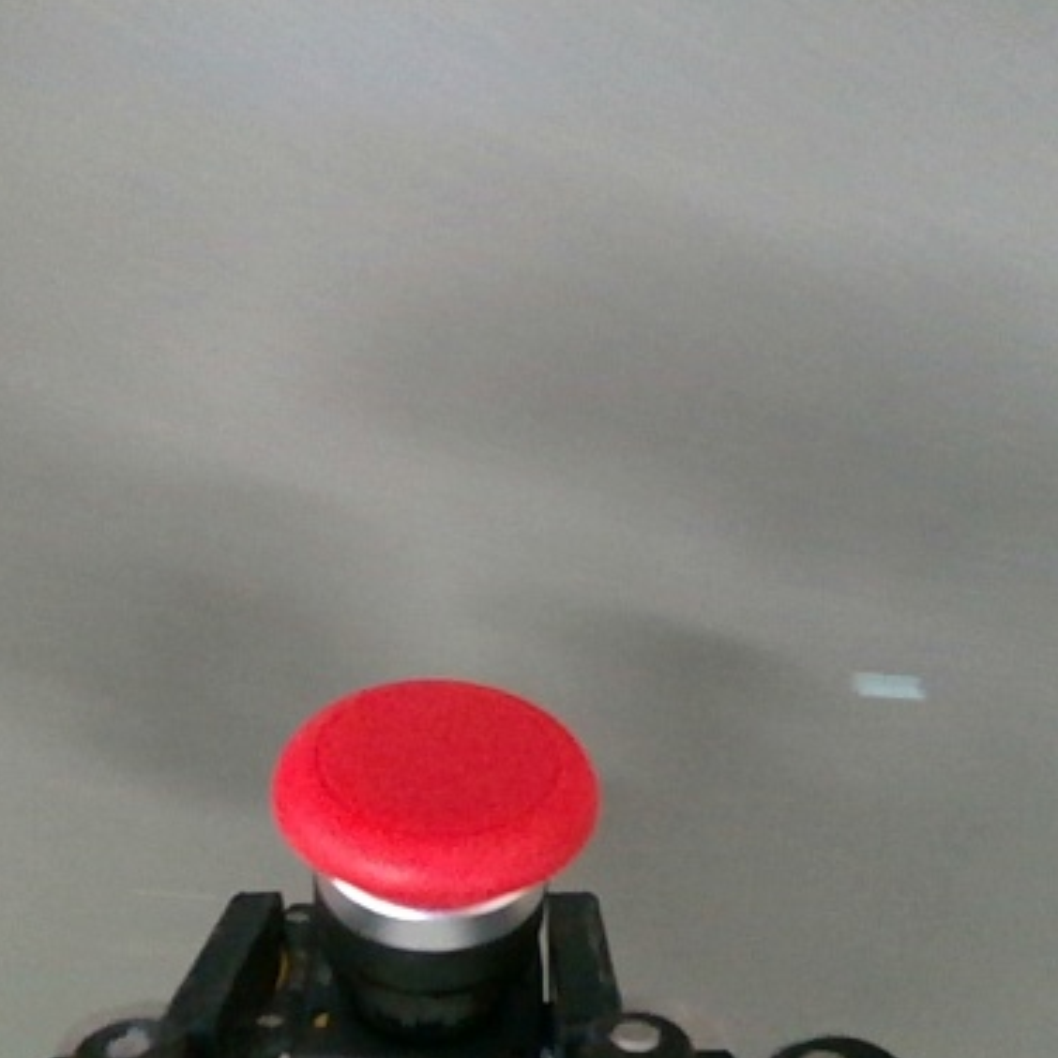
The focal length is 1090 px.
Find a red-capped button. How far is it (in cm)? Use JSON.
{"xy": [440, 794], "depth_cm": 12.5}
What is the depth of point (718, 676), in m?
0.223
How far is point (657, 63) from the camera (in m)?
0.175
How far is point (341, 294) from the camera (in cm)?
19.7
